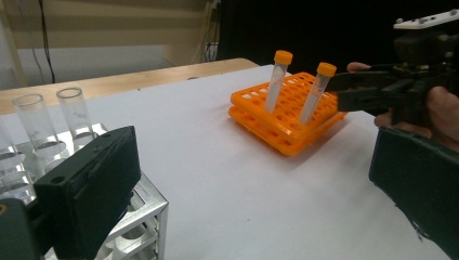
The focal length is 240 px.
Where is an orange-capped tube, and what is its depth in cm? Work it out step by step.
Location: (283, 56)
Opposite edges: (269, 112), (285, 51)
Size in pixels = √((285 − 269)² + (112 − 51)²) = 63 px
Physical size ≈ 8.2 cm
Depth = focal length × physical size / size in pixels = 240 × 8.2 / 63 = 31.2 cm
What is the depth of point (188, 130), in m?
0.339
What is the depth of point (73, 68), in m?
1.787
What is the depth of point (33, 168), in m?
0.148
